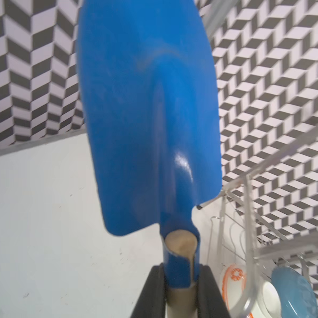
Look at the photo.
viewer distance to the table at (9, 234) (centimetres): 24.3
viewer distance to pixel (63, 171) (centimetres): 32.4
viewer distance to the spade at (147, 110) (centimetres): 8.5
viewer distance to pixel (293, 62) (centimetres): 35.1
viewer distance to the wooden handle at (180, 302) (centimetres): 7.4
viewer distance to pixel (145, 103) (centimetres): 8.5
